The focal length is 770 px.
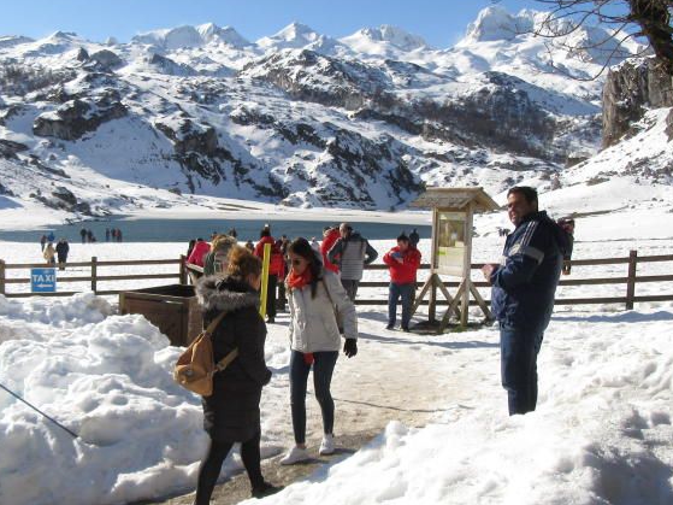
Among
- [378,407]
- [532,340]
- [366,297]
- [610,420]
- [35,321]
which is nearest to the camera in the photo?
[610,420]

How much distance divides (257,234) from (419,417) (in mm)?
53494

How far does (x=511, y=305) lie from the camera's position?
16.7ft

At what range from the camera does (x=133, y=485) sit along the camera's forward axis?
5.22 m

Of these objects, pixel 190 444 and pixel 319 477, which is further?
pixel 190 444

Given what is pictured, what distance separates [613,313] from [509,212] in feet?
29.2

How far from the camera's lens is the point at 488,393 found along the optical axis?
812 centimetres

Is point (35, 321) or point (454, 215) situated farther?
point (454, 215)

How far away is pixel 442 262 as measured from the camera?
1254 cm

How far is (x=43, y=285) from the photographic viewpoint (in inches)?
583

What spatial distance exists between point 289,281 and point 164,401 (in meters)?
1.63

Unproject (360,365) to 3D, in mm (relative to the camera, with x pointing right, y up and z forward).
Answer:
(280, -1376, 9385)

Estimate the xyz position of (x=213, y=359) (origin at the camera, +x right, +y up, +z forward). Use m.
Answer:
(-0.70, -0.61, 4.33)

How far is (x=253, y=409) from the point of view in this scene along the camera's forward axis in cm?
453

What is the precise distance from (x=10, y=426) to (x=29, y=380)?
1.20 m

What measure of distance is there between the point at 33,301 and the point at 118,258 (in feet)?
63.4

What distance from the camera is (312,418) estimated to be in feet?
22.9

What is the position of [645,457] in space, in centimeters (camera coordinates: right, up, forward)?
(133, -89, 347)

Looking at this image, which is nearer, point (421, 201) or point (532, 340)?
point (532, 340)

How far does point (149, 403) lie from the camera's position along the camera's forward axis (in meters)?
6.14

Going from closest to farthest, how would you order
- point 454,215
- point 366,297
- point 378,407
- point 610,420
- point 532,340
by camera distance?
point 610,420 → point 532,340 → point 378,407 → point 454,215 → point 366,297

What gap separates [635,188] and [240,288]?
62937mm

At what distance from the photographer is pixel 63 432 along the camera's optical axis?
18.1ft
